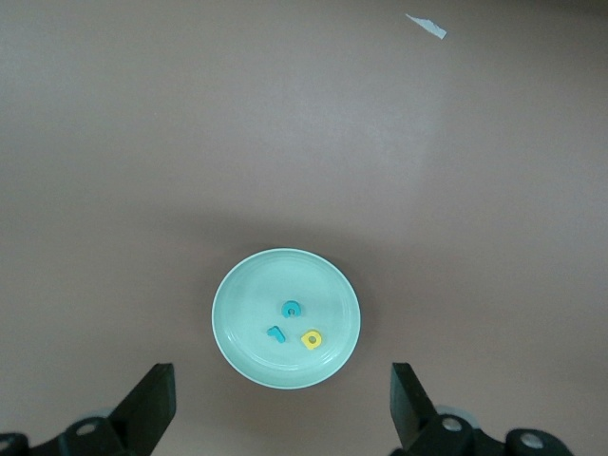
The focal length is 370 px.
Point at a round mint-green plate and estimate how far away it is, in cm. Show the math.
Position in the image: (273, 279)
Endpoints: (212, 318), (359, 318)
Span in the image = 359 − 212 = 147 px
Actual span ≈ 19.6 cm
Depth = focal length × actual span ÷ span in the image = 370 × 19.6 ÷ 147 = 49.3 cm
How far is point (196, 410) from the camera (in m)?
0.543
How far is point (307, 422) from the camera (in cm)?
54.1
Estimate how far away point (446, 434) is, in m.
0.099
